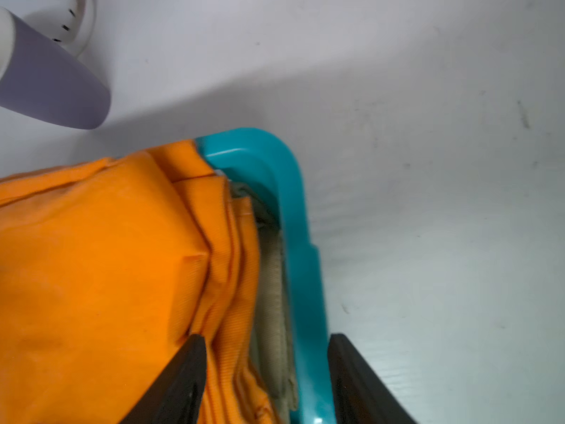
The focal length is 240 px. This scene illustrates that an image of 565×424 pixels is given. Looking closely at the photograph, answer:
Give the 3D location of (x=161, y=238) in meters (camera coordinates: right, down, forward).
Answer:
(-0.071, 0.014, 0.132)

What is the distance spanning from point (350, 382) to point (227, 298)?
0.252 ft

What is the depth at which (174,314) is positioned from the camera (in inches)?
4.97

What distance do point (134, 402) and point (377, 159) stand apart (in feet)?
0.818

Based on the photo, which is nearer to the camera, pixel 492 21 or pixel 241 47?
pixel 492 21

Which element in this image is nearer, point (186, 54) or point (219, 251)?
point (219, 251)

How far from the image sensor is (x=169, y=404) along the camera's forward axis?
0.061 metres

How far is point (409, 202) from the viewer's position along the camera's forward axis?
0.667 ft

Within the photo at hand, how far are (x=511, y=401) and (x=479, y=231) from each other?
0.109 meters

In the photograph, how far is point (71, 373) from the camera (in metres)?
0.157

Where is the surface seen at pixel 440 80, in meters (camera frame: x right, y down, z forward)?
(0.130, -0.102, 0.209)

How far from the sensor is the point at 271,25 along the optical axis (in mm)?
247

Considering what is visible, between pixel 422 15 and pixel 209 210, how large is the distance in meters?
0.243

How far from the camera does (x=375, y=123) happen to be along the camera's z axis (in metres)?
0.216

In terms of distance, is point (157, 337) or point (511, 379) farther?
point (511, 379)

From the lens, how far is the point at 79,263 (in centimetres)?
14.5

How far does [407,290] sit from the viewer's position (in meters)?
0.197
